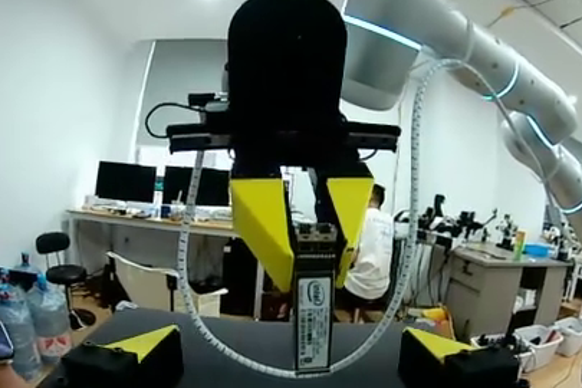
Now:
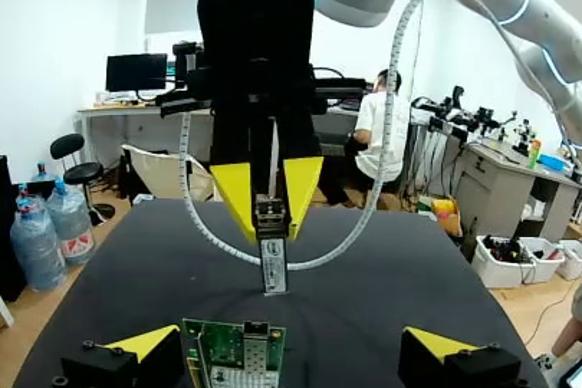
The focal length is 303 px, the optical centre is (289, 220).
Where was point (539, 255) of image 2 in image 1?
[536, 341]
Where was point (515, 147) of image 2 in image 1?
[499, 244]
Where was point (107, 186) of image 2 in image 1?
[88, 292]
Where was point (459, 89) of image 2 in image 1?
[439, 198]
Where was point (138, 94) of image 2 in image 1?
[126, 204]
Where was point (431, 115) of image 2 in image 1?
[415, 227]
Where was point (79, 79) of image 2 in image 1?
[70, 178]
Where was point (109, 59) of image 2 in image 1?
[101, 164]
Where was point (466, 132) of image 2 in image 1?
[450, 239]
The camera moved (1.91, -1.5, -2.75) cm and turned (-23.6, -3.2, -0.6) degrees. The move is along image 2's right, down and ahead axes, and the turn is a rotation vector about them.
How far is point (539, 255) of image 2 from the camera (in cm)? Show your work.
Match in image 1: (536, 341)
Lens distortion: too large to triangulate
Depth by eye ~ 161.4 cm
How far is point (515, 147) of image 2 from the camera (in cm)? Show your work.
Match in image 1: (499, 244)
Lens distortion: too large to triangulate
Depth by eye ~ 223.2 cm
